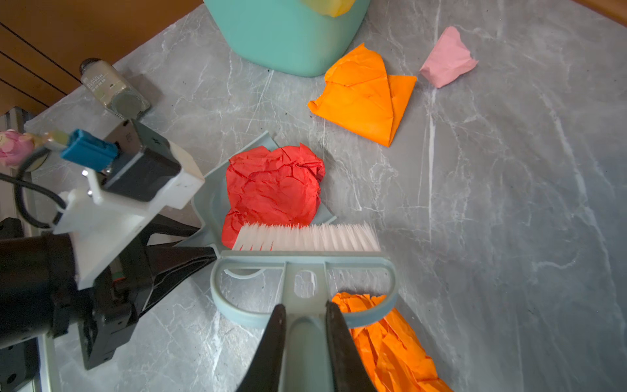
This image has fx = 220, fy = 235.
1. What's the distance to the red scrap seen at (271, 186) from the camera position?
Close to 22.5 cm.
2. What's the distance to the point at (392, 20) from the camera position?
Close to 30.4 cm.
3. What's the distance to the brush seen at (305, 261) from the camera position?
Close to 11.5 cm.
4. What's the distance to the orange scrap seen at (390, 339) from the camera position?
Close to 17.5 cm.
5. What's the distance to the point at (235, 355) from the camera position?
Close to 20.5 cm.
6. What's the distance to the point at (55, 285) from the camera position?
Close to 12.9 cm.
